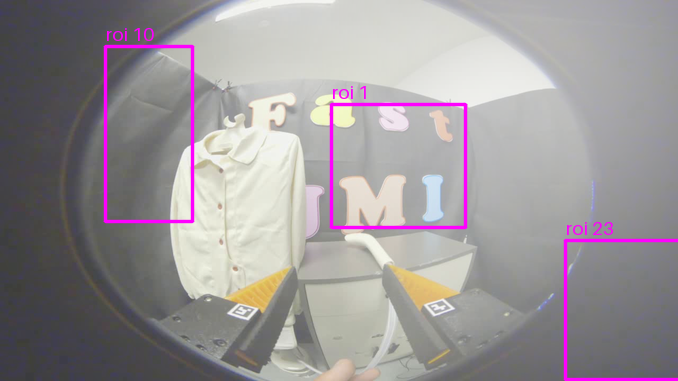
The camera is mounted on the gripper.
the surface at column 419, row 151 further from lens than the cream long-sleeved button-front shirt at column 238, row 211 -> Yep.
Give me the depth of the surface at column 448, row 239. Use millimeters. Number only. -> 537
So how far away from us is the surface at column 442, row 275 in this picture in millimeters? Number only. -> 362
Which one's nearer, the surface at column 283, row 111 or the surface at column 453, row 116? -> surface at column 283, row 111
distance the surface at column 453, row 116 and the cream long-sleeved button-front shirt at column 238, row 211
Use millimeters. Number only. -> 1395
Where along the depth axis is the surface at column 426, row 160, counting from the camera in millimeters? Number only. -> 869
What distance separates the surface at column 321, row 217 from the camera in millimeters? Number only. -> 784
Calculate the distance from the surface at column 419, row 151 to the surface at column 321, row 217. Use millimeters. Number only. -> 669
